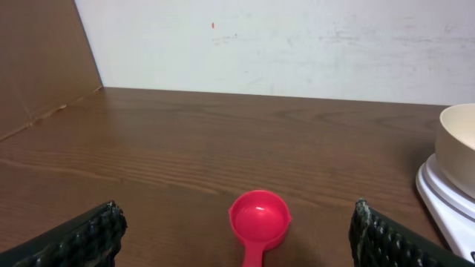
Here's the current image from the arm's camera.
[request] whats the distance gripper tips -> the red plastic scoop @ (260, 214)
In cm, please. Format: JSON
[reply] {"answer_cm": 19.7}
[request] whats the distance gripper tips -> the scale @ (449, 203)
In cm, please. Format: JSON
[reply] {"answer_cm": 30.1}
